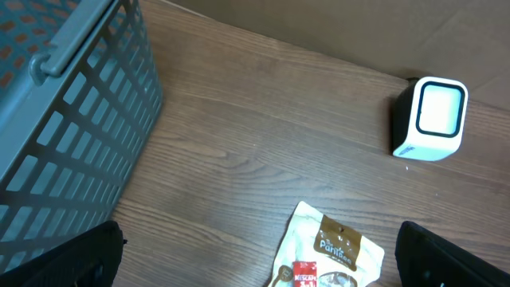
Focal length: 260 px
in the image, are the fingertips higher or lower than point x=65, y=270 The fingertips are higher in the image.
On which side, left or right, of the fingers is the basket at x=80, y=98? I'm going with left.
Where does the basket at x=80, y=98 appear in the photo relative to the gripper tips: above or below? The basket at x=80, y=98 appears above the gripper tips in the photo.
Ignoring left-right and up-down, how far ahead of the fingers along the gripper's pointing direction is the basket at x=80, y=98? 137 mm more.
